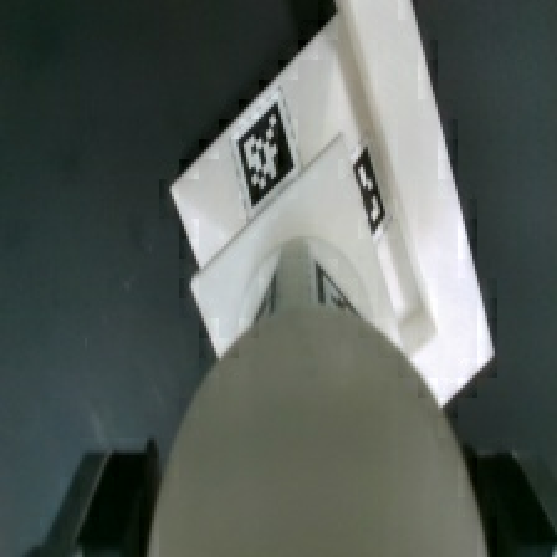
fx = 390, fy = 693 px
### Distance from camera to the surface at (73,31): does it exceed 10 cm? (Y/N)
Y.

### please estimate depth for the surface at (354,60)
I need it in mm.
The depth is 169 mm.

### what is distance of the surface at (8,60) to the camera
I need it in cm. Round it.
I'd estimate 18 cm.

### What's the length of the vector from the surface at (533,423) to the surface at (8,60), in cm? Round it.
Straight line: 28 cm.

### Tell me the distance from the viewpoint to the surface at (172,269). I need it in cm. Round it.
The depth is 19 cm.

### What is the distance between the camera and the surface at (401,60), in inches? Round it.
The camera is 6 in from the surface at (401,60).

